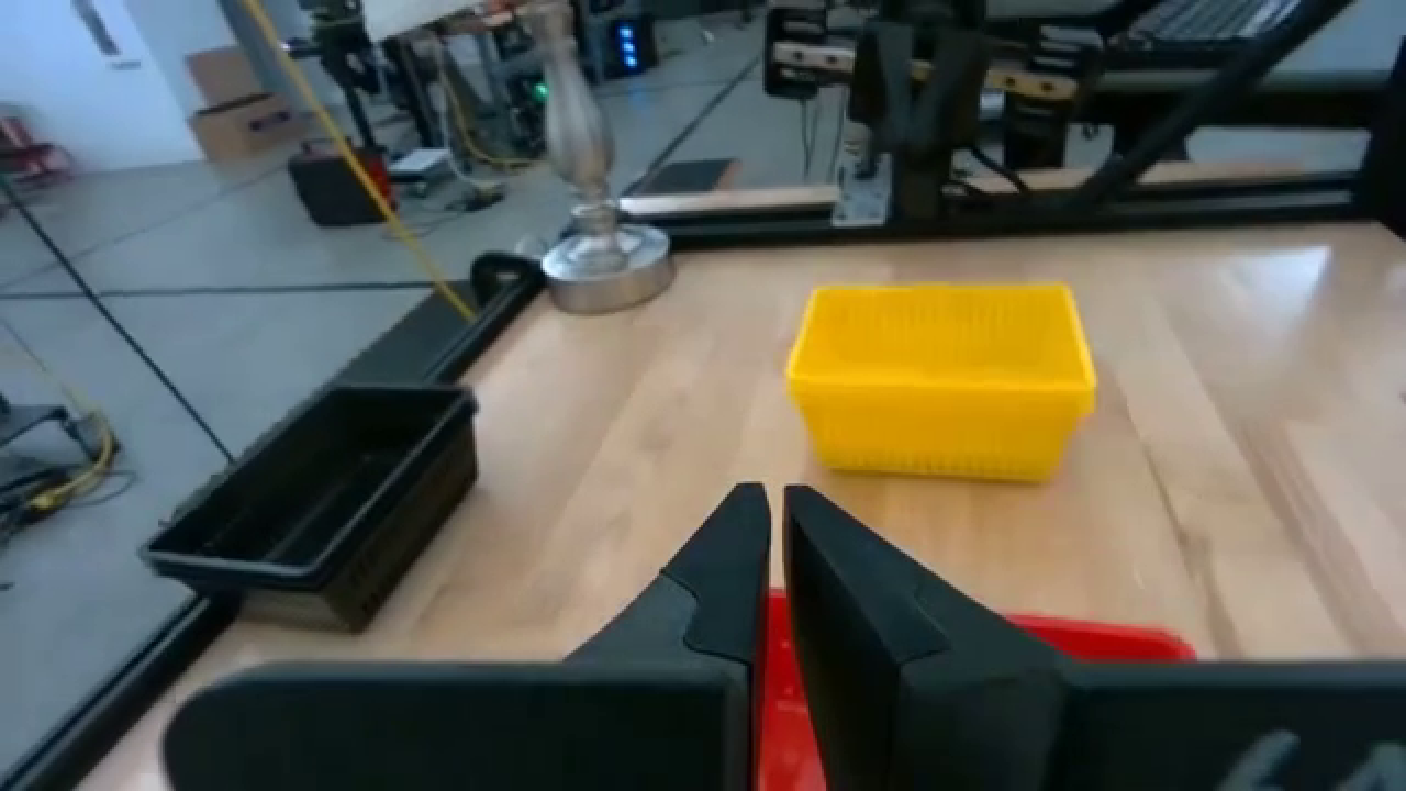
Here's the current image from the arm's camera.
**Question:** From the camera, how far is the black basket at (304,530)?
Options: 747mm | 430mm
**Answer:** 430mm

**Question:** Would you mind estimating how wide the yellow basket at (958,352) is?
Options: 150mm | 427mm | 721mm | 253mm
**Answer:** 150mm

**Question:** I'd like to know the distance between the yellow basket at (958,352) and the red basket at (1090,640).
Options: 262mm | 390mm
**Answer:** 262mm

